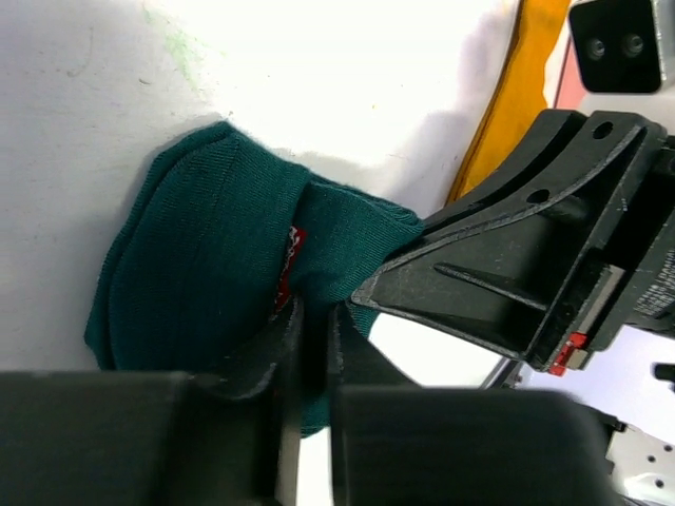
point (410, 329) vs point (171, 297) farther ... point (410, 329)
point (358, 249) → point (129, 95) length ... 3 in
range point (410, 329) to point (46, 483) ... 10 in
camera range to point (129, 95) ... 4 in
